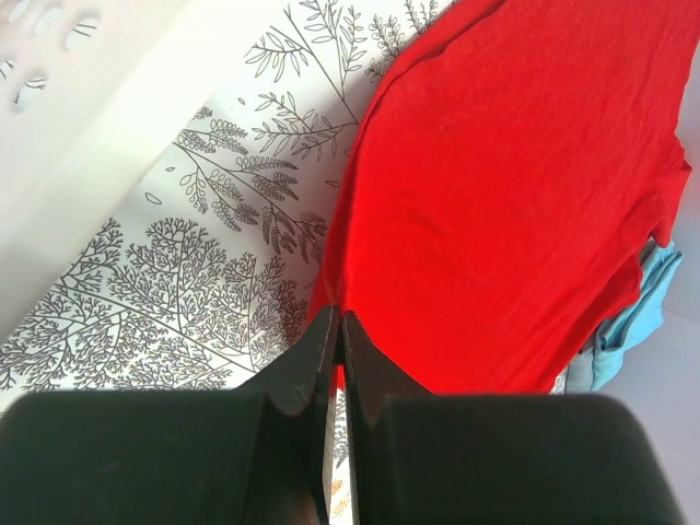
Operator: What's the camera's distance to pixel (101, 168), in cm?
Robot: ~5.8 cm
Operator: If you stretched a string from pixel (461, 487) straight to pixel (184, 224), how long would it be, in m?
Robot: ~0.150 m
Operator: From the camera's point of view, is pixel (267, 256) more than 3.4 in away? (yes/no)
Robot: Yes
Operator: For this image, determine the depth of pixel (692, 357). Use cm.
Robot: ~80.4 cm
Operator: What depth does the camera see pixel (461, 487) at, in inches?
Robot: ~1.1 in
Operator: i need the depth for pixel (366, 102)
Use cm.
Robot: ~18.9 cm
